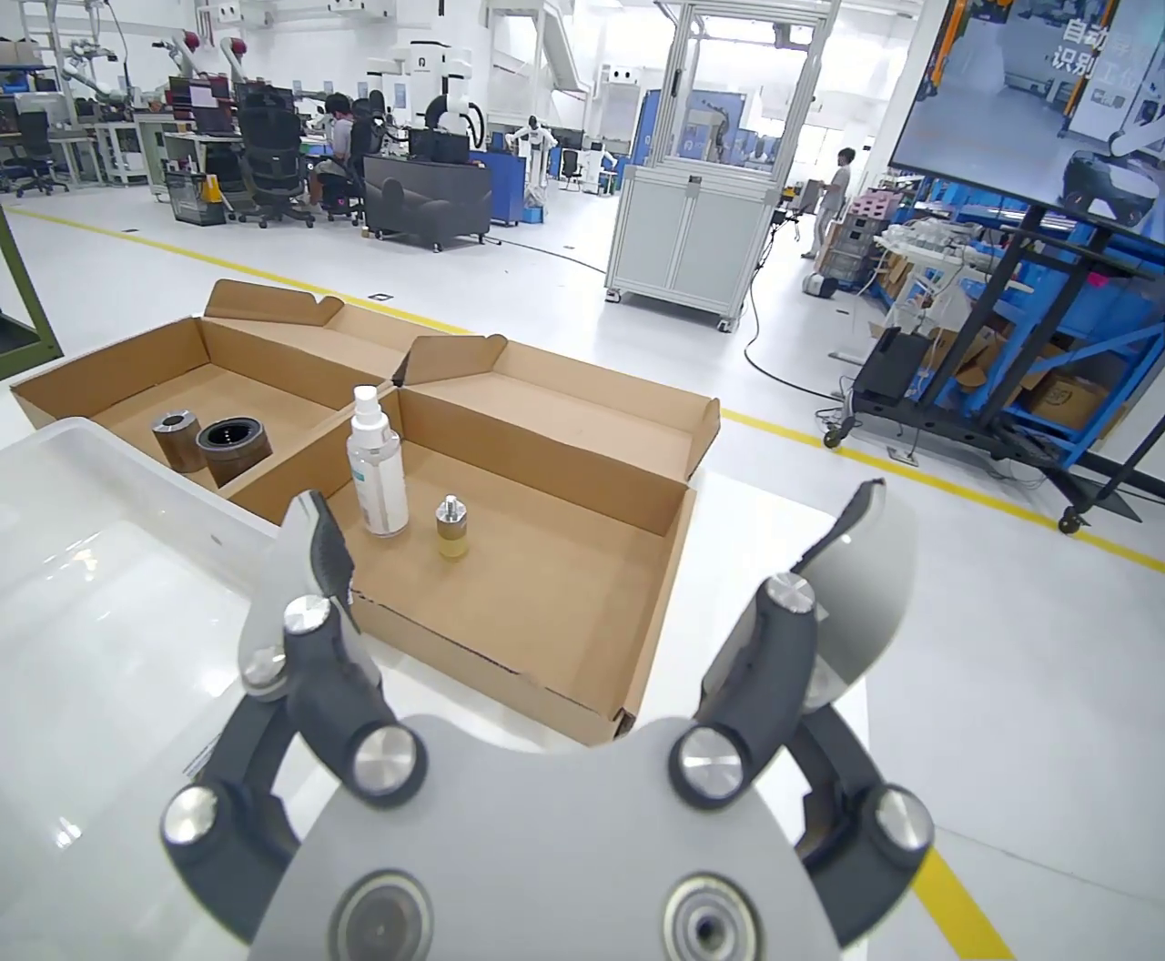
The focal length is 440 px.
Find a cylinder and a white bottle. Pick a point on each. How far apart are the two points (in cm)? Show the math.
Cylinder: at (232, 445), depth ≈ 35.5 cm
White bottle: at (374, 445), depth ≈ 32.9 cm
Difference across the image ≈ 13.2 cm
Depth difference = 35.5 − 32.9 = 2.6 cm
Distance = √(difference across the image² + depth difference²) = √(13.2² + 2.6²) = 13.5 cm
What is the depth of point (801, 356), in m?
2.435
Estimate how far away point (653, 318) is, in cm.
269.6
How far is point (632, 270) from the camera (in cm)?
260.4
